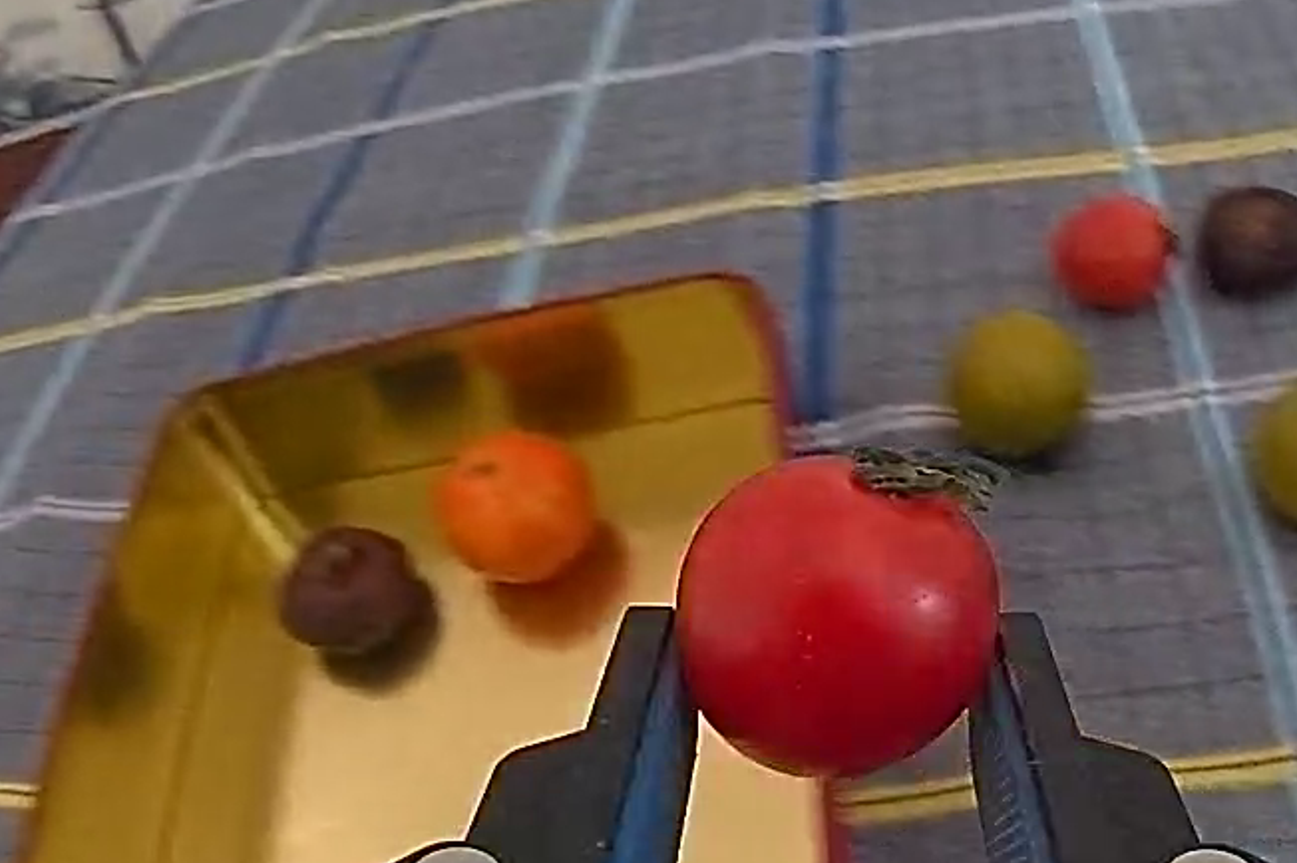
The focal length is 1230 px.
Taking error as where the robot ended minus where it should be, in image x increasing rightward: if it should be at the red tomato @ (836, 609) but ended at the dark brown wrinkled fruit @ (349, 591), is the error negative or positive?
(1) positive
(2) negative
2
To look directly at the dark brown wrinkled fruit @ (349, 591), should a person facing the camera head-on turn left or right?
(1) left
(2) right
2
In the horizontal range covered by the orange @ (516, 502) and the red tomato @ (836, 609), is the orange @ (516, 502) at the right or left end?
(1) left
(2) right
1
